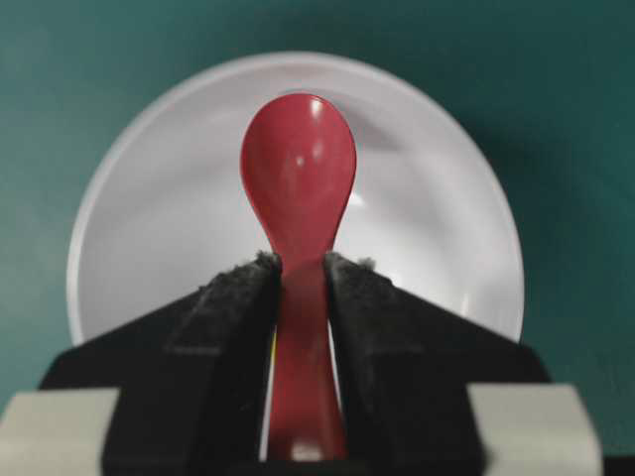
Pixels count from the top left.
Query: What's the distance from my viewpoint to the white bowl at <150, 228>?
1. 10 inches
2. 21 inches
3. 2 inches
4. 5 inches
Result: 1
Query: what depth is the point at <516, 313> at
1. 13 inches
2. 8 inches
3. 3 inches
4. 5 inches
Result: 2
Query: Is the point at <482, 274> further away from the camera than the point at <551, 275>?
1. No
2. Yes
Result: 1
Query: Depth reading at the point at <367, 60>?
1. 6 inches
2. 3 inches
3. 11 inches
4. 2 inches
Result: 3
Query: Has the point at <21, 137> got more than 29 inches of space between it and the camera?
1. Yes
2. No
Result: 2
